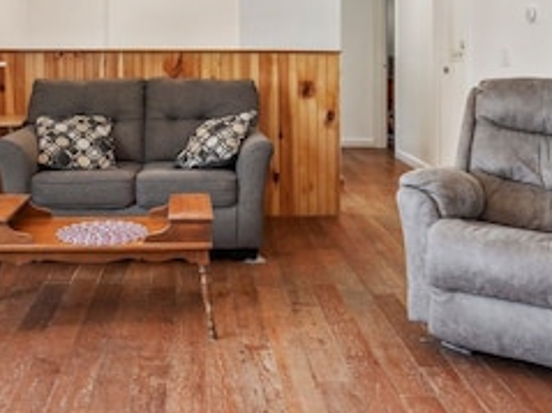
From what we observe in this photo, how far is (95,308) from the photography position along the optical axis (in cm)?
313

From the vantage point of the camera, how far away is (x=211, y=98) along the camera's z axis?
4.23m

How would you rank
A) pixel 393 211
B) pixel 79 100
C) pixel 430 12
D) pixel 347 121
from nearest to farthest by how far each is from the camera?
pixel 79 100 → pixel 393 211 → pixel 430 12 → pixel 347 121

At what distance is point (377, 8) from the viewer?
25.5 feet

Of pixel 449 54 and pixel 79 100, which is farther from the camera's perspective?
pixel 449 54

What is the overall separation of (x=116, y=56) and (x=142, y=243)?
2140 millimetres

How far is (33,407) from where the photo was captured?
2.26m

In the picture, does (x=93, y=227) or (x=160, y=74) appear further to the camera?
(x=160, y=74)

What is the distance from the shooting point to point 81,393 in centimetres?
236

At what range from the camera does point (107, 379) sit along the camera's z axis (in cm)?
247

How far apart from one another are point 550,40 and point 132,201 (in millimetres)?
2490

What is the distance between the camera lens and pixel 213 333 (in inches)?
113

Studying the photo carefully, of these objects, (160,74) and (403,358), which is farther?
(160,74)

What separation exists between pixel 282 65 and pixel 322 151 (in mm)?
637

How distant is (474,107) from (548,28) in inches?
46.5

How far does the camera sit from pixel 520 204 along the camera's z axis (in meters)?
3.10

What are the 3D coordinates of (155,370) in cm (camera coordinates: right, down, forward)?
(-43, 56, 256)

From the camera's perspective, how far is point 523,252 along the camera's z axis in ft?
8.39

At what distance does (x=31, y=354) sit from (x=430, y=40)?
4.70 metres

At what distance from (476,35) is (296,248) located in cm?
210

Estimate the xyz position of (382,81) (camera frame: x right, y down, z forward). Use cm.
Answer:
(114, -140, 790)

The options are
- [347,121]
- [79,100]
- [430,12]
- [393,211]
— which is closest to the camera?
[79,100]

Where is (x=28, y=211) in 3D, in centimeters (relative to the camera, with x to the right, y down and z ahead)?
(-114, 2, 318)
